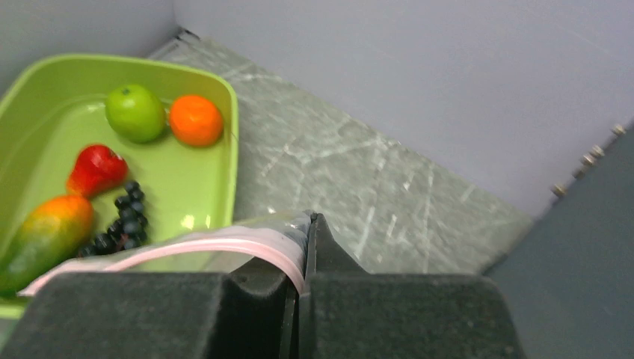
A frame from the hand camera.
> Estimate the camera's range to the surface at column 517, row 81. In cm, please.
That's 47.4 cm.
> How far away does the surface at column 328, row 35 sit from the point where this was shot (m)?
Around 0.555 m.
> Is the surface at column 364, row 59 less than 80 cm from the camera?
Yes
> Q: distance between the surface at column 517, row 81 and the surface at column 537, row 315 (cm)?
Estimated: 40.3 cm.
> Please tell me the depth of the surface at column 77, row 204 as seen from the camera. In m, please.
It's about 0.382 m away.
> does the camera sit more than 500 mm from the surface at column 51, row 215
No
